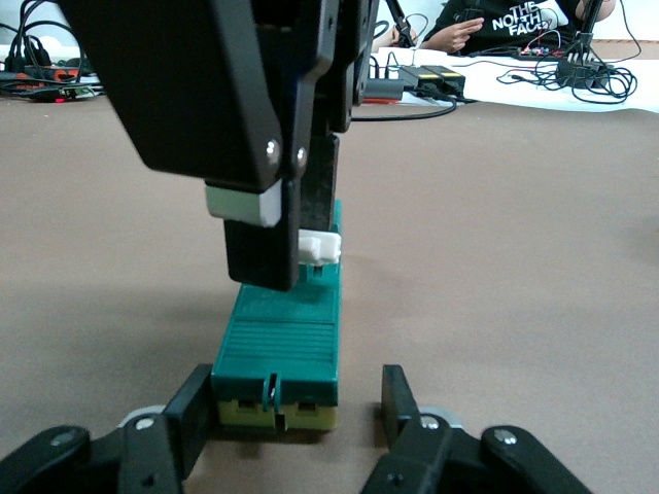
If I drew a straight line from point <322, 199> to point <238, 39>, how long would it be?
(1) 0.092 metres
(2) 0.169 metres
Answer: 1
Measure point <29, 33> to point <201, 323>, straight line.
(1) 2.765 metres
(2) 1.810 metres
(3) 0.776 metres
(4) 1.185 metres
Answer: 3
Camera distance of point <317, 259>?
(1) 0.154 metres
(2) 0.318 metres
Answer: 1
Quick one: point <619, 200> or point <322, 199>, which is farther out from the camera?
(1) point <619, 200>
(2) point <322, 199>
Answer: 1
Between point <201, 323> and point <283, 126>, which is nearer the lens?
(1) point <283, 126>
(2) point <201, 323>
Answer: 1
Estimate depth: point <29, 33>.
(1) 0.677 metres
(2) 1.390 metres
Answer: 1
